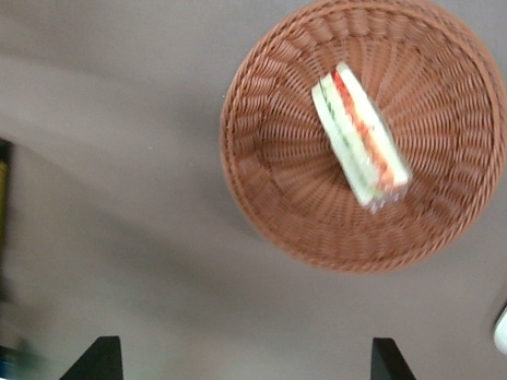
[request] i wonder if the basket at pixel column 269, row 146 is wider than 50 cm
Answer yes or no.
[reply] no
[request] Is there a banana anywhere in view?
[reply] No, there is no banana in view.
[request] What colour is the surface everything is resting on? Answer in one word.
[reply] Grey
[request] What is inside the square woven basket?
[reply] The basket is round; it holds a wrapped sandwich.
